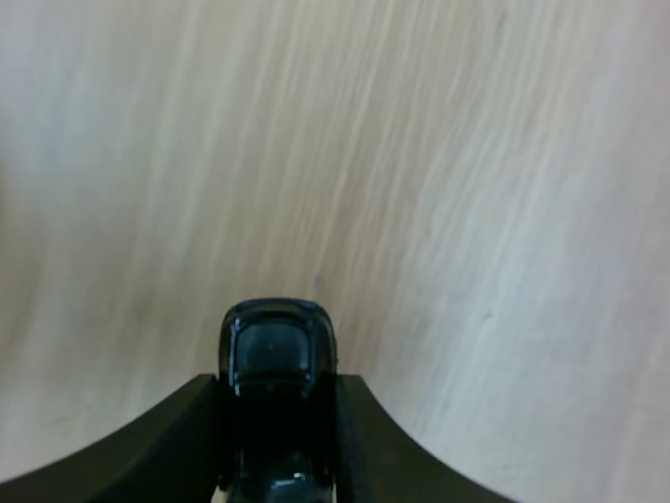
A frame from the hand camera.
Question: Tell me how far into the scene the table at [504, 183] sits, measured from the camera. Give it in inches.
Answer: I'd estimate 7.0 in.

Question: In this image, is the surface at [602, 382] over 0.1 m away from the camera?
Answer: Yes.

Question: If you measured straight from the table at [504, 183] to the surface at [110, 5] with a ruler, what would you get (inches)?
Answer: roughly 6.1 in

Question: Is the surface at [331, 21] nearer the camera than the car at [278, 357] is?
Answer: No.

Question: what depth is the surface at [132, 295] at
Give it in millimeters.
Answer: Roughly 173 mm from the viewpoint.

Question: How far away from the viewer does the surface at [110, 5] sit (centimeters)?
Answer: Looks like 17.1 cm.

